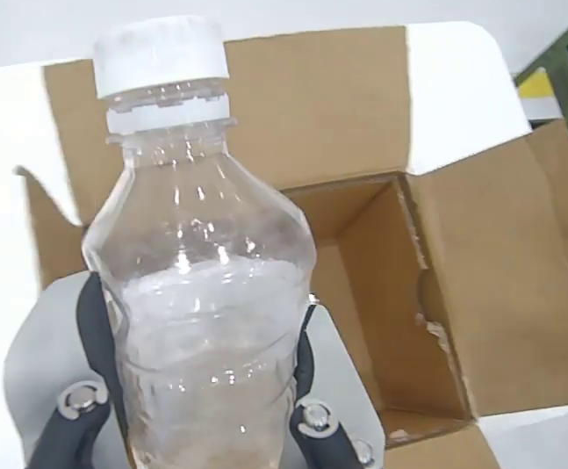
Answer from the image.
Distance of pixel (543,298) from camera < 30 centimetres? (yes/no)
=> No.
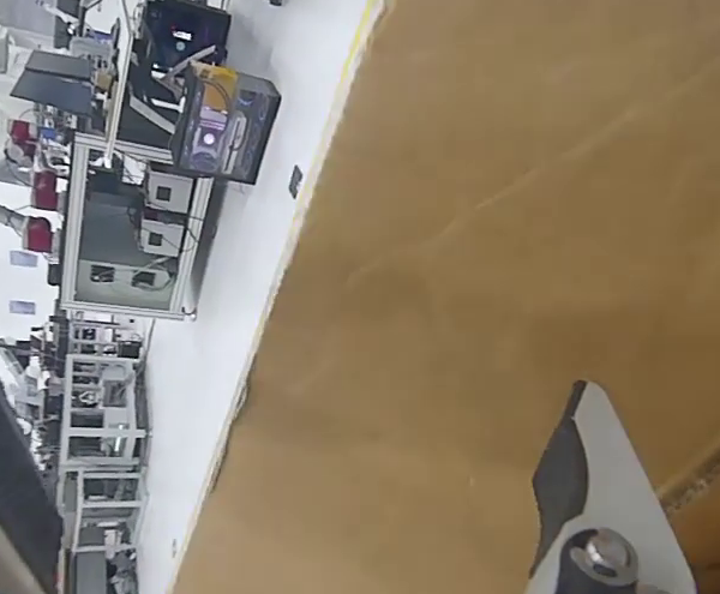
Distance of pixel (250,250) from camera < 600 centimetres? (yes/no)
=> Yes.
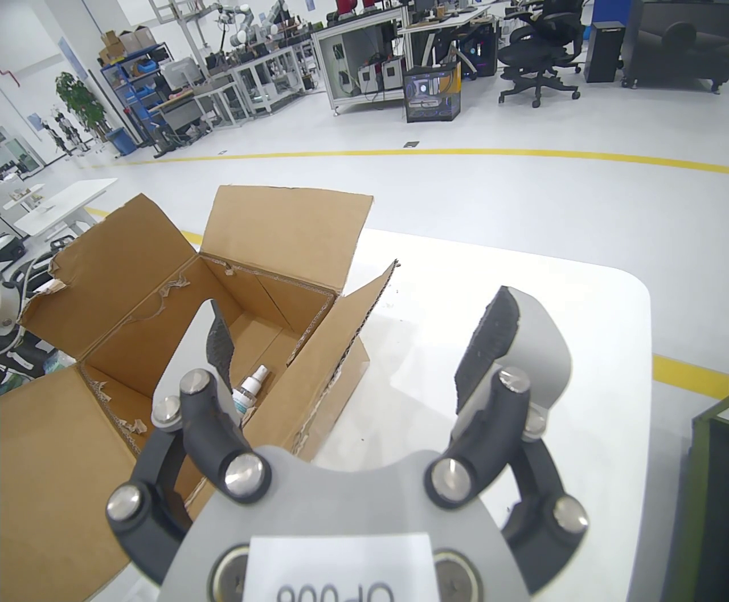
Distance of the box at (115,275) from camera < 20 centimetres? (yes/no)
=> No.
